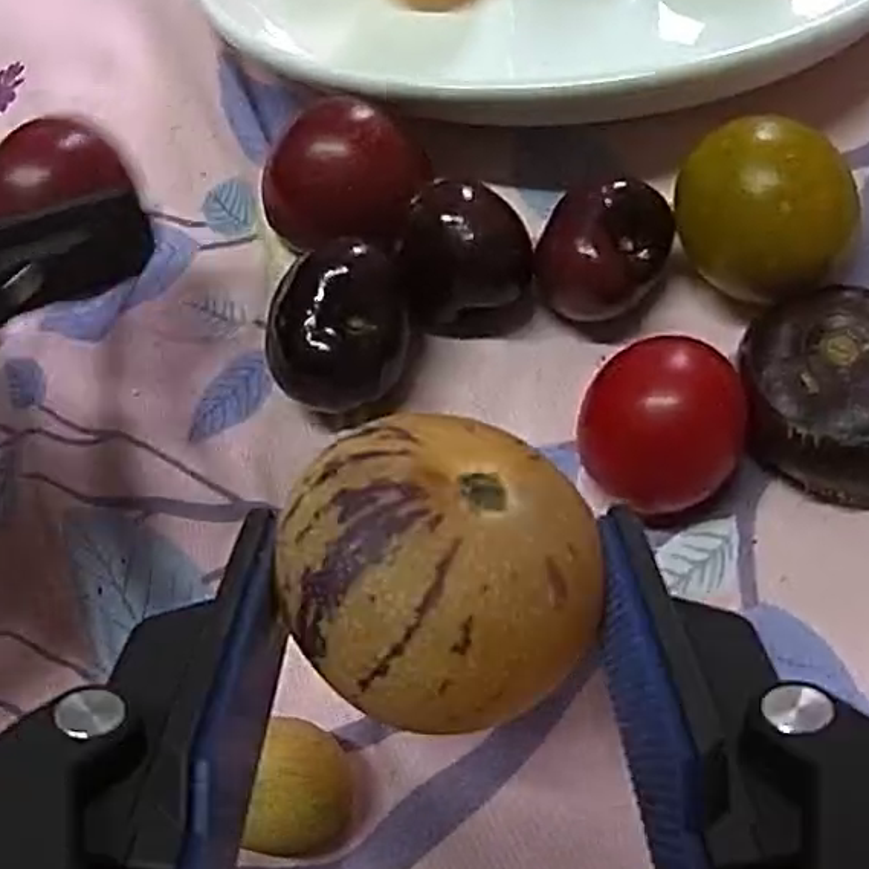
Operator: If the yellow fruit at <303, 805> were nudged slightly rightward in the image, would it get farther sideways from the tomato at <668, 405>?
A. no
B. yes
Robot: A.
Operator: Suppose the tomato at <668, 405> gets towed away from the yellow fruit at <303, 805>. Which side of the tomato at <668, 405> is at the back, right or left?
A. left
B. right
Robot: A.
Operator: Is the plate at <625, 26> closer to the image's left edge than to its right edge?
A. no
B. yes
Robot: A.
